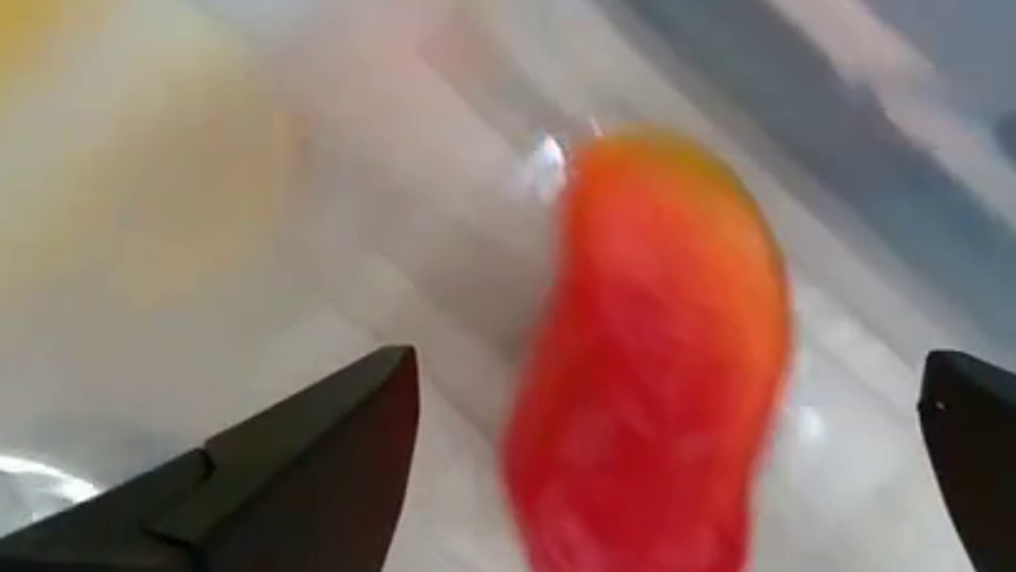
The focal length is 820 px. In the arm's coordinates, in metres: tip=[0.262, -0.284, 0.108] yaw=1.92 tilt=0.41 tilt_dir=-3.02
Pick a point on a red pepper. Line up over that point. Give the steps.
Red pepper: pixel (648, 400)
Spot straight below the gripper: (606, 336)
Offset right in the image ≈ 0.009 m
Offset up in the image ≈ -0.015 m
Image right, in the arm's axes = (cos(yaw), sin(yaw)) = (cos(1.92), sin(1.92)) = (-0.342, 0.940)
Image up, in the arm's axes = (-sin(yaw), cos(yaw)) = (-0.940, -0.342)
Move = offset right × image right + offset up × image up = 0.009 × (-0.342, 0.940) + (-0.015) × (-0.940, -0.342) = (0.011, 0.014) m
Goal = tip + move = (0.262, -0.284) + (0.011, 0.014) = (0.273, -0.270) m
Length of the move = √(0.011² + 0.014²) = 0.018 m
Already lined up (within 0.02 m)? 0.018 < 0.02, so yes
